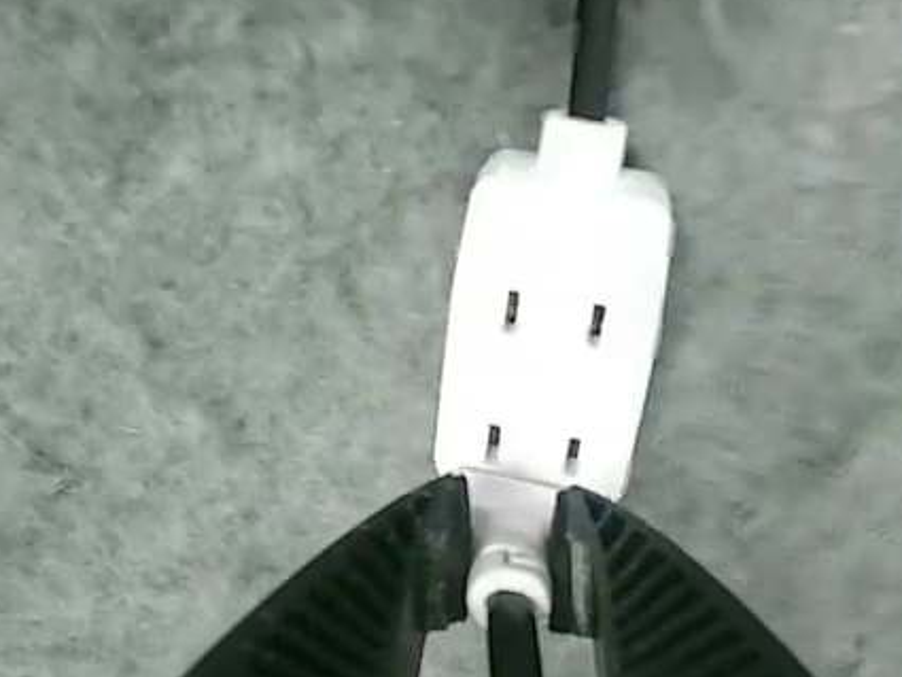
How much jaw opening does the white outlet require?
Options: 3cm | 5cm
=> 3cm
Before I go further, how long is the white outlet?
Options: 5cm | 9cm
=> 5cm
Next, the distance between the white outlet seen at column 557, row 327 and the plug seen at column 512, row 569.
Options: 2cm | 4cm | 6cm
=> 4cm
